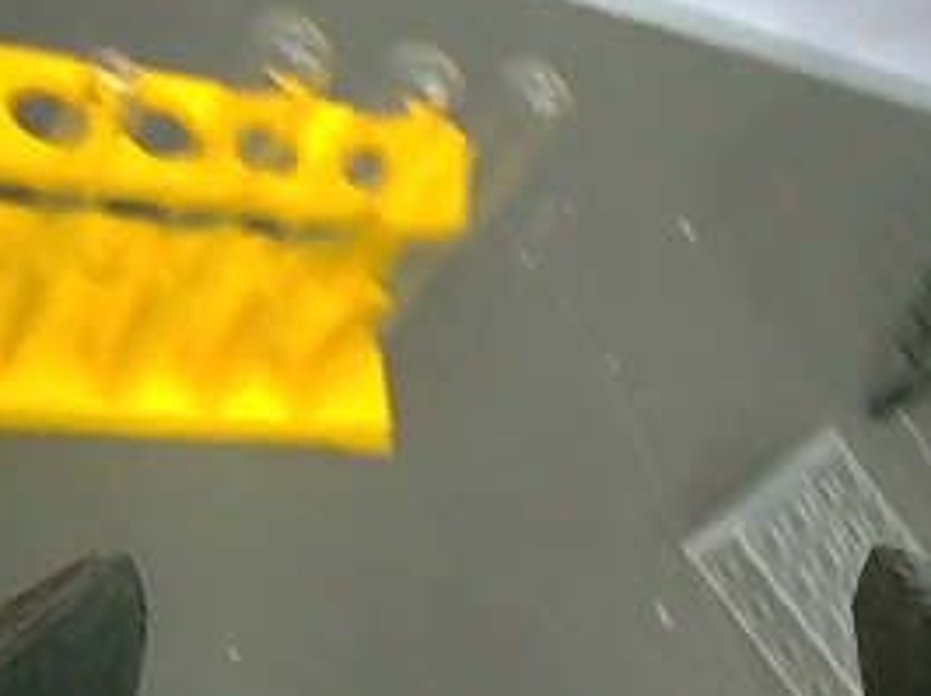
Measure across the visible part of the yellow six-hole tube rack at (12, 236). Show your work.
True size ~ 11.6 cm
Edge pixels: (20, 428), (60, 52)
Size in the image = sqrt((60 - 20)**2 + (428 - 52)**2) = 378 px
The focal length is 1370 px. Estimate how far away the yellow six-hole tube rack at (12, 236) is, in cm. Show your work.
Depth = focal length * true size / size in the image = 1370 * 11.6 / 378 = 42.0 cm
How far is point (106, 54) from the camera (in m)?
0.509
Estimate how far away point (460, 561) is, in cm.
48.6
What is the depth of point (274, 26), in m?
0.553
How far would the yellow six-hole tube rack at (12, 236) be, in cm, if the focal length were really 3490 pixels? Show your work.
Depth = focal length * true size / size in the image = 3490 * 11.6 / 378 = 107.1 cm
